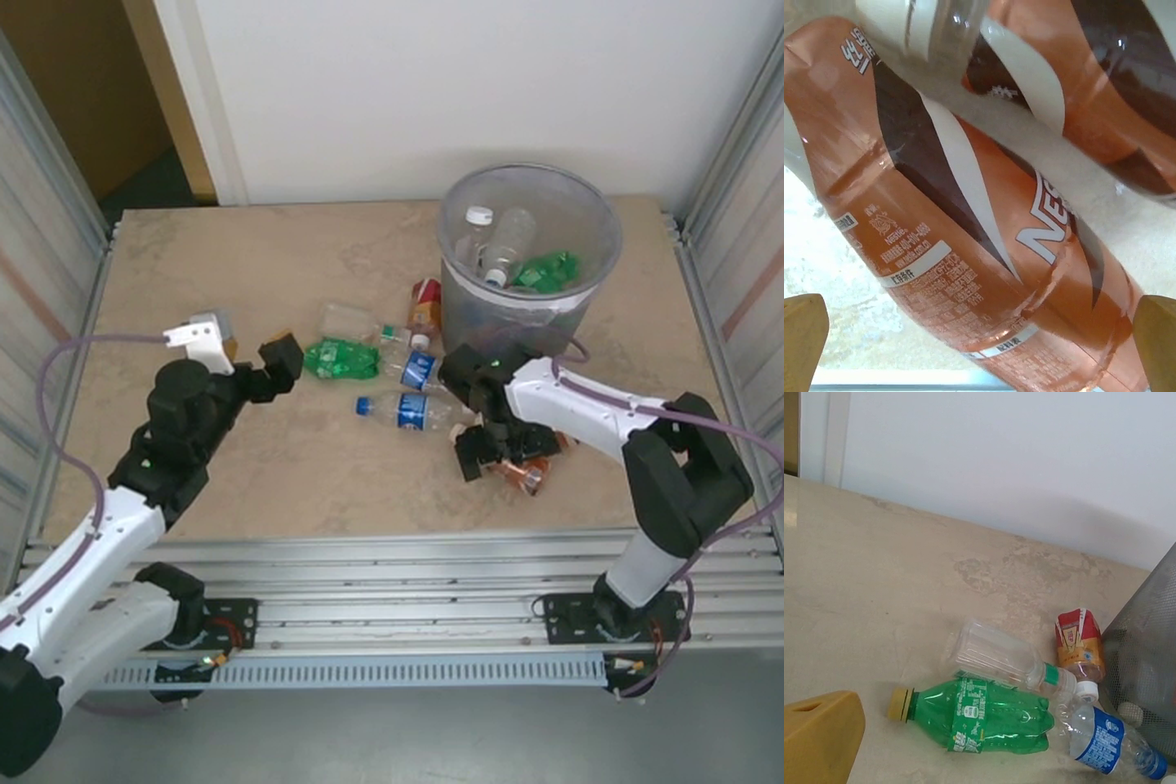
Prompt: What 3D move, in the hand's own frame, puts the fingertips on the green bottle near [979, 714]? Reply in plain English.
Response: For the jaws to reach the green bottle near [979, 714], they need to travel 37 mm to the left, 172 mm down and 149 mm forward.

